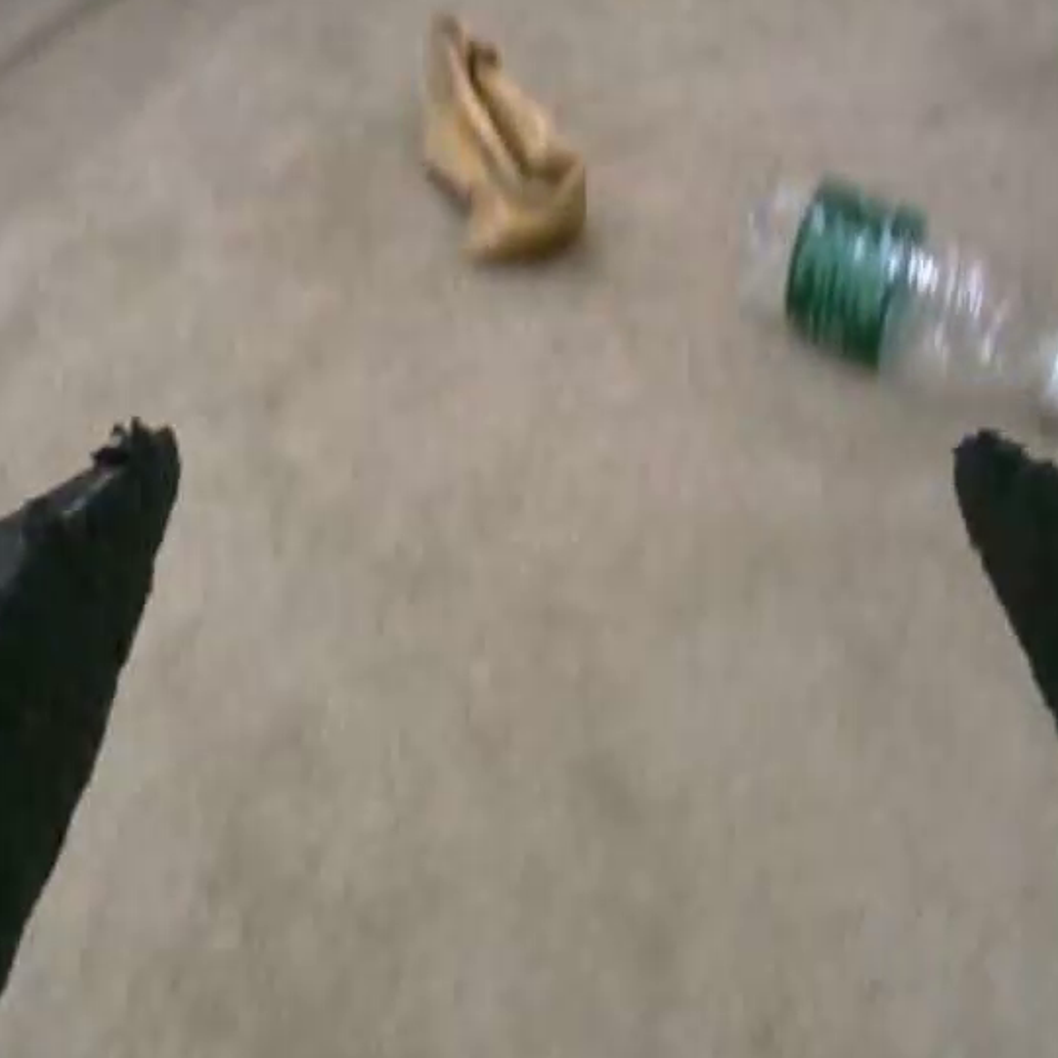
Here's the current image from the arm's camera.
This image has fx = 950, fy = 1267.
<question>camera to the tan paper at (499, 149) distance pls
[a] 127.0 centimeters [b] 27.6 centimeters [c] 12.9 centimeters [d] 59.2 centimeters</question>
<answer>d</answer>
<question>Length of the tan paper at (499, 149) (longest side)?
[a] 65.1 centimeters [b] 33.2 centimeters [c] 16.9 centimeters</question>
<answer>c</answer>
